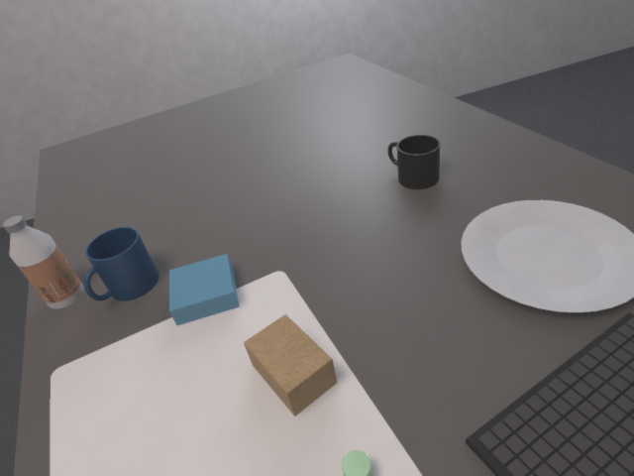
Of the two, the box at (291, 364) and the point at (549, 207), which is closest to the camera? box at (291, 364)
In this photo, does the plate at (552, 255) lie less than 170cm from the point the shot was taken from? Yes
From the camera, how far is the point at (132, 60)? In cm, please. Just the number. 256.7
